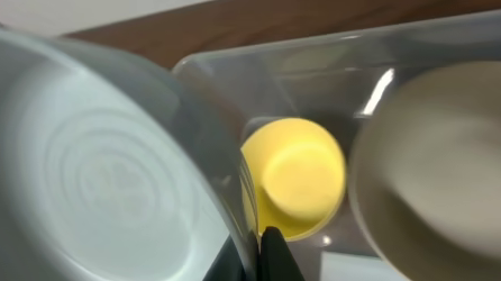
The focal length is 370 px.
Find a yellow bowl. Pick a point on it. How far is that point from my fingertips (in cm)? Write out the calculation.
Where the fingertips would meet: pixel (250, 258), depth ≈ 9.5 cm
Yellow bowl: pixel (291, 150), depth ≈ 39.8 cm
Forward = object depth - fingertip depth = 39.8 - 9.5 = 30.3 cm
Right of the fingertips ≈ 4.3 cm
Down from the fingertips ≈ -0.7 cm
Total distance = sqrt(forward^2 + right^2 + down^2) = sqrt(30.3^2 + 4.3^2 + (-0.7)^2) = 30.6 cm
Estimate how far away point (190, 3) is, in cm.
62.1
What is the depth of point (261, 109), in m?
0.431
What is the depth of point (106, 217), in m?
0.132
